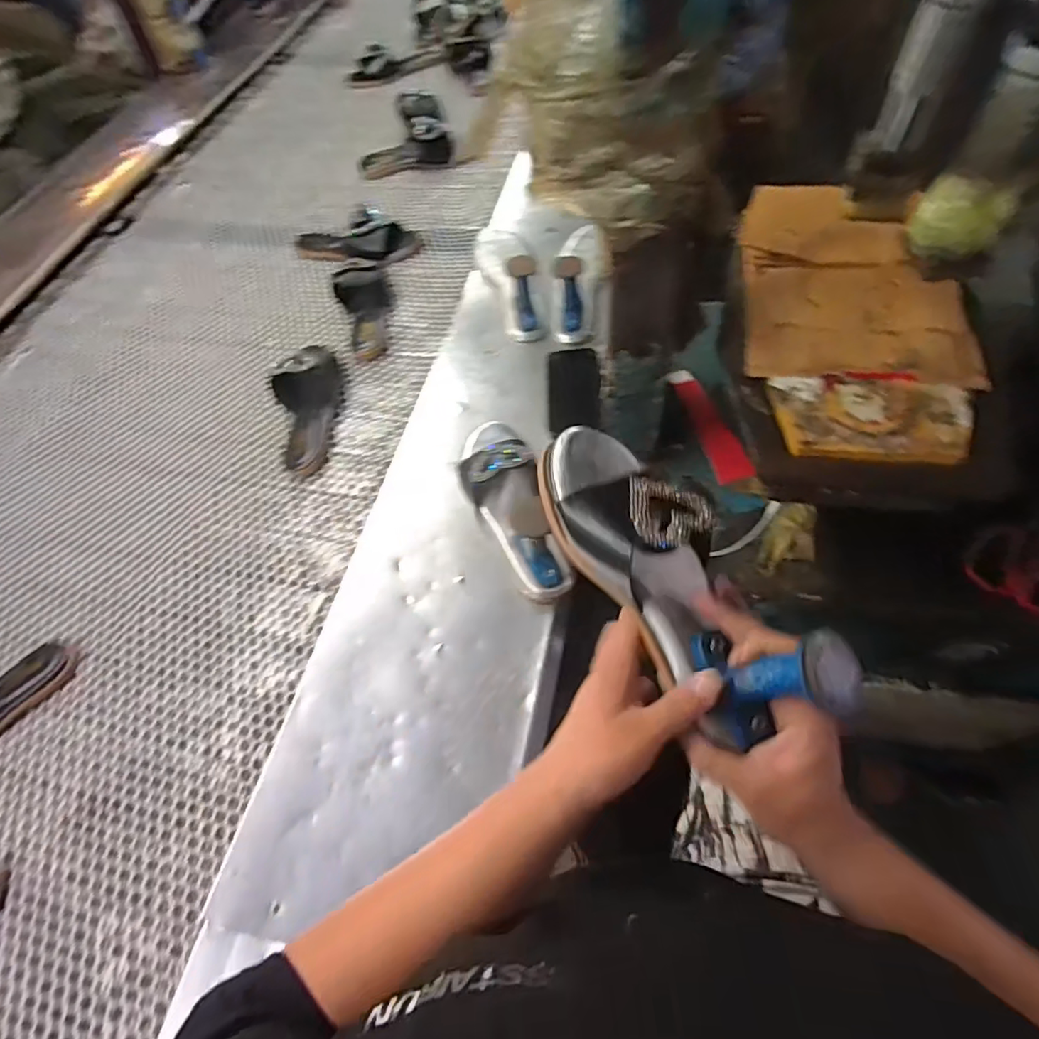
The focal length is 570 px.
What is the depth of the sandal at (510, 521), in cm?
64.2
